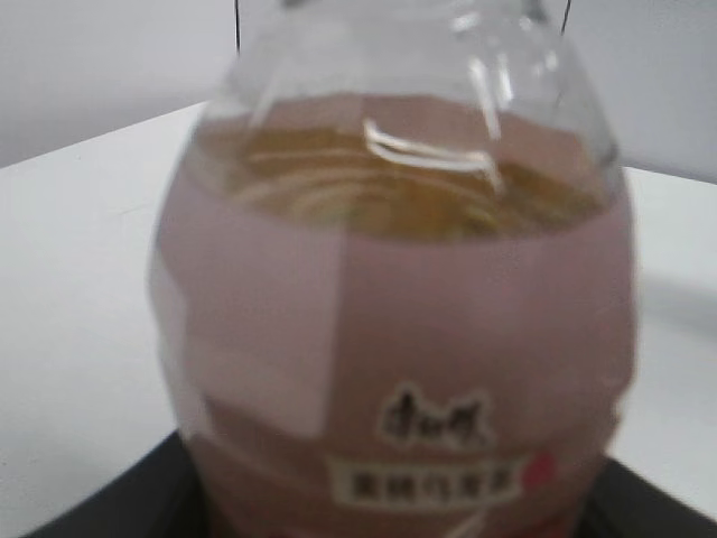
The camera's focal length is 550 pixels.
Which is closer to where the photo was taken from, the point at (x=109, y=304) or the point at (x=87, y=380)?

the point at (x=87, y=380)

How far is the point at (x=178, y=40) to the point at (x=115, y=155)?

227 millimetres

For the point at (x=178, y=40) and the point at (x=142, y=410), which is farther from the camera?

the point at (x=178, y=40)

